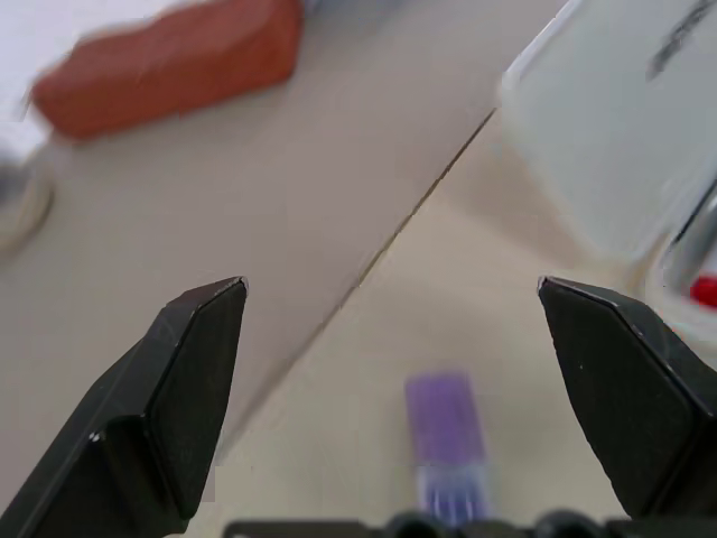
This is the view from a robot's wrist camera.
**Which is nearest the camera out of the marker at pixel 448,443 and the spot at 139,479? Return JSON.**
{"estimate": "spot at 139,479"}

**What's the depth to the spot at 418,490? Measure in centimetres. Return JSON.**
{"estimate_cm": 16.3}

**Determine the distance from the spot at 418,490 to the marker at pixel 448,443. Measure in centimetres. Return JSON.**
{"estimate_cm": 2.4}

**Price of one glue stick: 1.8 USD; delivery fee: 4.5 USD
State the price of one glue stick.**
1.8 USD

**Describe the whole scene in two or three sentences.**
Two dark gripper fingers reach in from the lower corners over a pale surface crossed by a diagonal seam. Between them is a blurry object with a purple top and a clear or whitish lower part, possibly a marker or glue stick. A reddish-brown block-like object lies at the upper left, and a whitish translucent container or lid with something red near it is at the right.

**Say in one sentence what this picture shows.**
It shows a close view from a gripper with two black fingers above a pale surface, with a small purple-topped object between them and a few blurry items around.

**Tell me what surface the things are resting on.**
They are on a pale, beige or cream surface with a dark diagonal seam.

